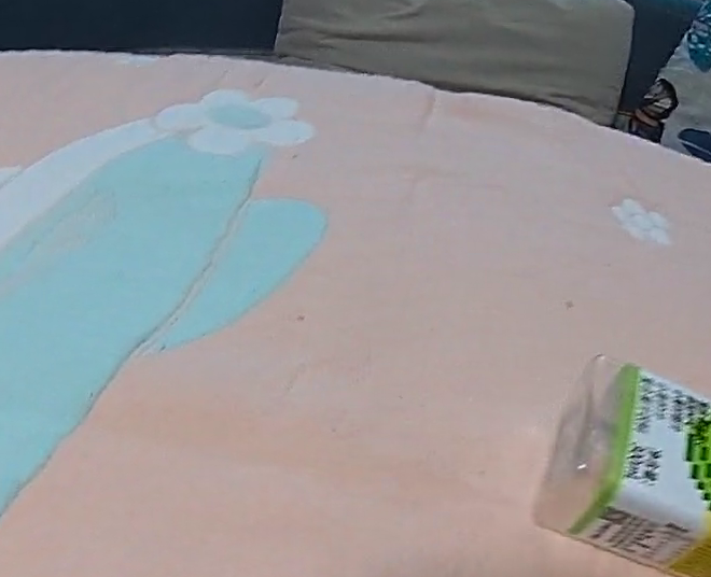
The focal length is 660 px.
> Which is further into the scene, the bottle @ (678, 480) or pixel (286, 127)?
Pixel (286, 127).
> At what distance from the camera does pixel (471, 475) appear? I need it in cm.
22.4 cm.
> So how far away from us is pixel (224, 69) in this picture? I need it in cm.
48.1 cm.
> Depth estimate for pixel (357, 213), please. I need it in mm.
341 mm.
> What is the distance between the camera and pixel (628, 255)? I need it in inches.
13.8 in.
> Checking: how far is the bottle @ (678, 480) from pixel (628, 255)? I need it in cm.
19.7 cm.
